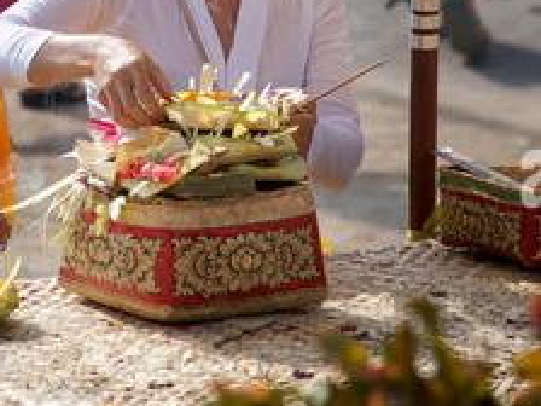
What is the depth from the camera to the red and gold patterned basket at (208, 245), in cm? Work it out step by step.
Edges: (60, 260), (324, 252)
True size across the line of sight: about 36.0 cm
Apparent size = sqrt((324 - 60)^2 + (260 - 252)^2) = 264 px
Focal length: about 4110 px
Depth = focal length * true size / apparent size = 4110 * 36.0 / 264 = 560.5 cm
